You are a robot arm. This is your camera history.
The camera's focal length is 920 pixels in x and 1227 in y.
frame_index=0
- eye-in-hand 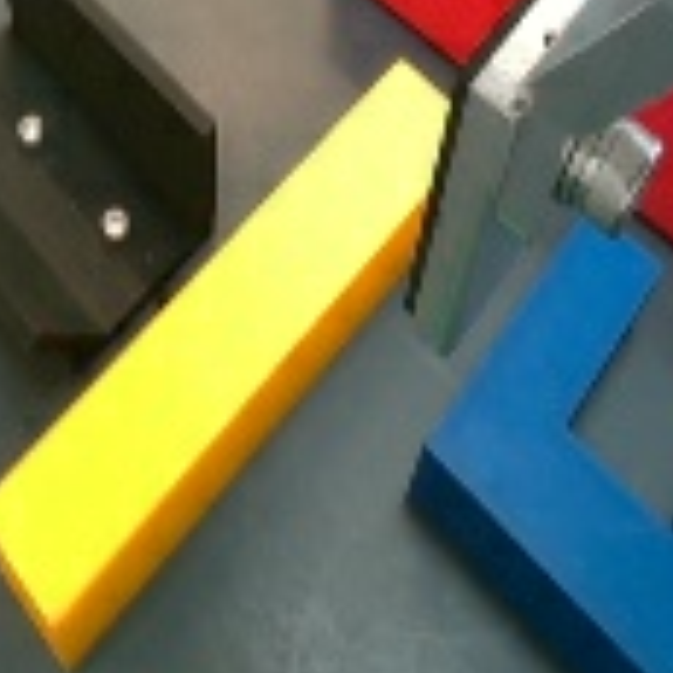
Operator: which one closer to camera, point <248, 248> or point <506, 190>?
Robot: Point <506, 190>.
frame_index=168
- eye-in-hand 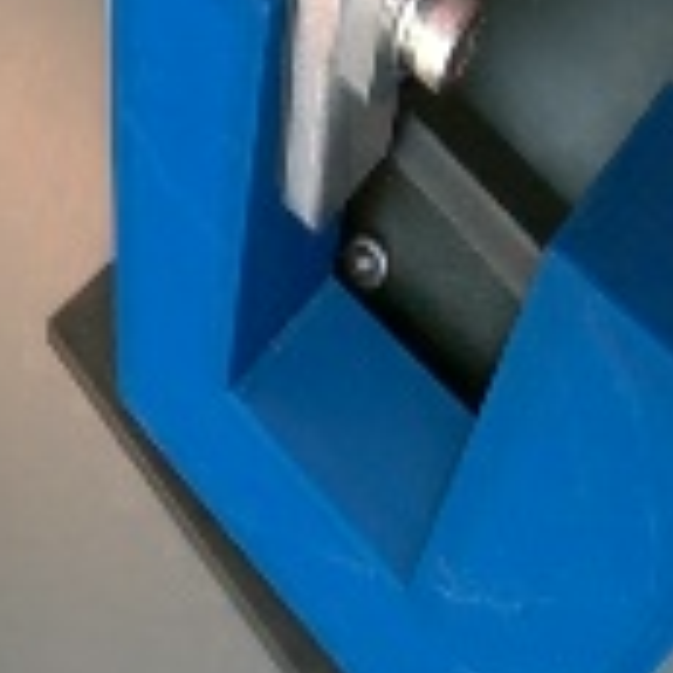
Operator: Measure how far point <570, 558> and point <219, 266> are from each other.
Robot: About 6.0 cm.
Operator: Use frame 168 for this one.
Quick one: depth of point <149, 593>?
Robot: About 24.7 cm.
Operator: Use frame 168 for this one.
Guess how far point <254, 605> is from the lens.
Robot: About 19.2 cm.
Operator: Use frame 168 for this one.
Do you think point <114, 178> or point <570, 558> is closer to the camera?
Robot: Point <570, 558>.
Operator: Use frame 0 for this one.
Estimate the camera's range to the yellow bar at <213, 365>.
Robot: About 29.0 cm.
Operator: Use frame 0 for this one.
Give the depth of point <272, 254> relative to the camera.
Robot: About 30.9 cm.
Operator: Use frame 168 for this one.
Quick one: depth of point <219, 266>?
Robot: About 14.3 cm.
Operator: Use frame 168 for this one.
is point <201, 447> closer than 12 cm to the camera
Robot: No.
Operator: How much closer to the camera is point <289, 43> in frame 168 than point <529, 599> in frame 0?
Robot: 18.2 cm.
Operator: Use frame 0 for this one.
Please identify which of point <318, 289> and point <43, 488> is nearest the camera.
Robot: Point <43, 488>.
